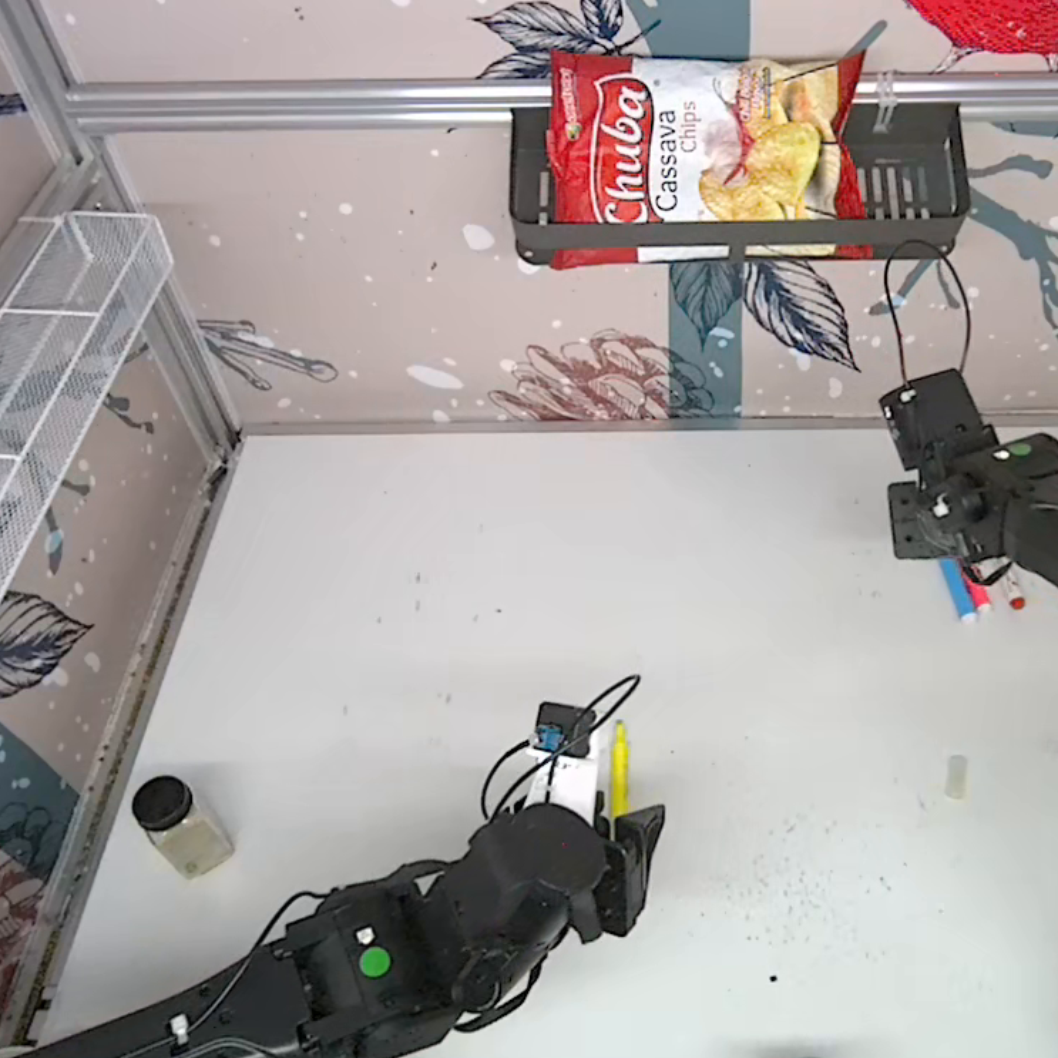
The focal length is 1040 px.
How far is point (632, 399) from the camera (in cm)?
125.7
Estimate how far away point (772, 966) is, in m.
0.844
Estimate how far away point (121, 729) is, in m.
1.036
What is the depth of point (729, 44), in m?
0.947
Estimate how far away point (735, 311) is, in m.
1.174
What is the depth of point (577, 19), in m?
0.929
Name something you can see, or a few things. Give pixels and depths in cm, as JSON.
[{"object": "black wire basket", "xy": [919, 174], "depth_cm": 96.3}, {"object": "small jar black lid", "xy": [161, 803], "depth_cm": 83.1}, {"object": "red cassava chips bag", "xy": [651, 157], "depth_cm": 89.8}]
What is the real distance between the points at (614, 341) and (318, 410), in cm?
37.4
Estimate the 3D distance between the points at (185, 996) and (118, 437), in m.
0.734
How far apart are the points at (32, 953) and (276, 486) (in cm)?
52.4
